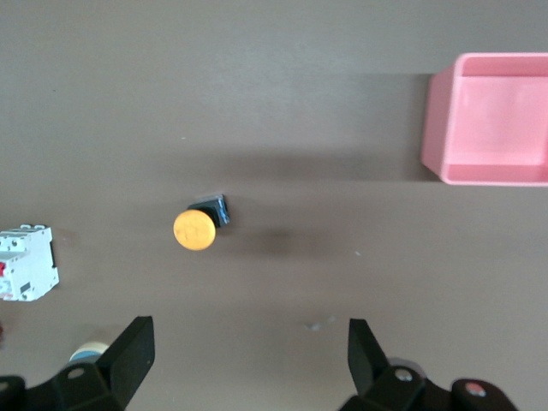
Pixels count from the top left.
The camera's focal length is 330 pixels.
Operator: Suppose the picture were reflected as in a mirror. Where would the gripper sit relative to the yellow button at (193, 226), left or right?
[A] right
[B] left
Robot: B
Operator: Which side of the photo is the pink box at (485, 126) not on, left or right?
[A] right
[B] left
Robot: B
